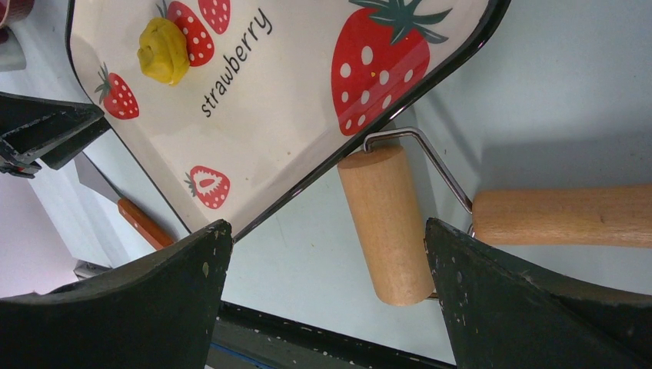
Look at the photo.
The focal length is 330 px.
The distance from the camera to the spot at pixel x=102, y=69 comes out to 33.9 cm.
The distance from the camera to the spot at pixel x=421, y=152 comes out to 19.5 cm.
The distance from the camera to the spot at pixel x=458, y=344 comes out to 11.1 cm.
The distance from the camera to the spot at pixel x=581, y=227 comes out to 14.9 cm.
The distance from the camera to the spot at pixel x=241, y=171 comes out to 29.0 cm.
